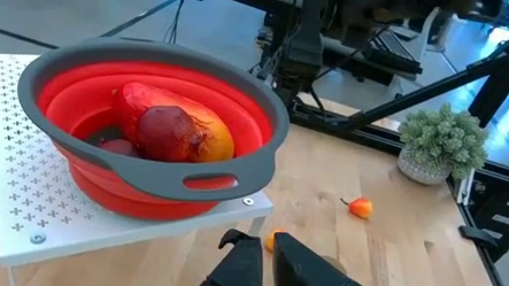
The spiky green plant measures 9.8 centimetres across.
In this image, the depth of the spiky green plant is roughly 61.9 centimetres.
